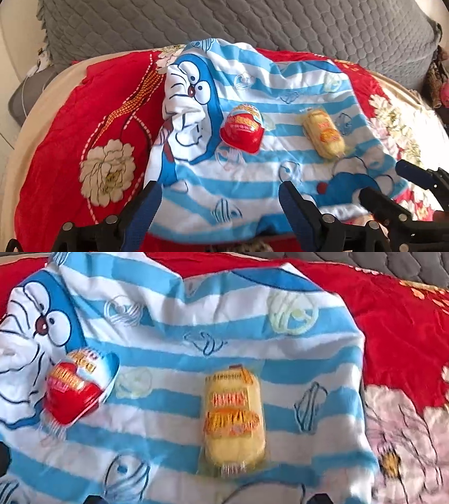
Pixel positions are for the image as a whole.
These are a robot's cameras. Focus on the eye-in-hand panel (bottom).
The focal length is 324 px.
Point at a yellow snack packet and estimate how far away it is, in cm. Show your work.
Position in the image: (233, 417)
Edge pixels: (204, 420), (263, 420)
Span in the image = 263 - 204 = 59 px
Real span ~ 3.8 cm
Distance from the camera = focal length * real span / span in the image = 324 * 3.8 / 59 = 20.9 cm
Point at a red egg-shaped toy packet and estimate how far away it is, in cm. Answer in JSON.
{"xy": [76, 392], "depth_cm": 21.5}
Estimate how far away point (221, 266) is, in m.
0.367
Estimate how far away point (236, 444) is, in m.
0.196
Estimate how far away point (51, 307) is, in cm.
25.7
